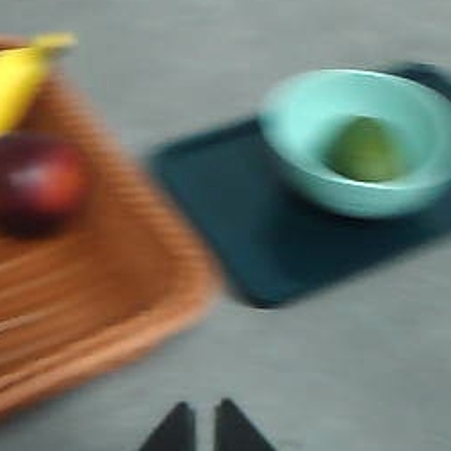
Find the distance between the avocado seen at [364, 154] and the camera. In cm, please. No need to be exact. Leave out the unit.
53
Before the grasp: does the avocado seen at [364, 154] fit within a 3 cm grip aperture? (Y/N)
N
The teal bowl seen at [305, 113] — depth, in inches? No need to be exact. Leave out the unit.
22
